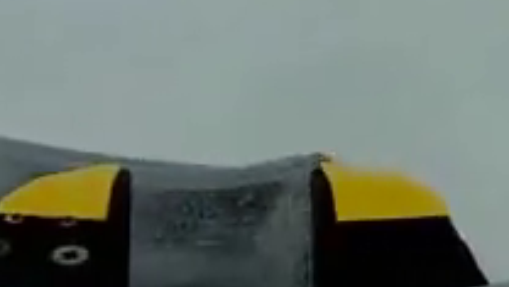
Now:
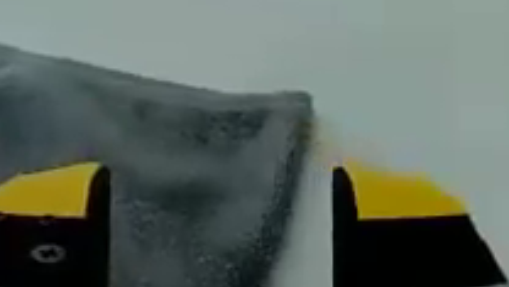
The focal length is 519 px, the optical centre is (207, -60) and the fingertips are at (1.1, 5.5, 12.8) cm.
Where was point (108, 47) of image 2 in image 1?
[63, 119]
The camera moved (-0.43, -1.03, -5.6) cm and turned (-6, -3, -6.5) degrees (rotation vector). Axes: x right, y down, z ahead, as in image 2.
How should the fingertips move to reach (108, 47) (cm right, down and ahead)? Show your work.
Same point in image 1: (63, 119)
Lens distortion: too large to triangulate
Depth ≈ 28.5 cm
Right of the camera ≈ -5.6 cm
Down from the camera ≈ 6.1 cm
Offset = (right, down, depth) - fingertips = (-5.6, 6.1, 28.5) - (1.1, 5.5, 12.8) = (-6.7, 0.6, 15.7) cm
Between the fingers? no
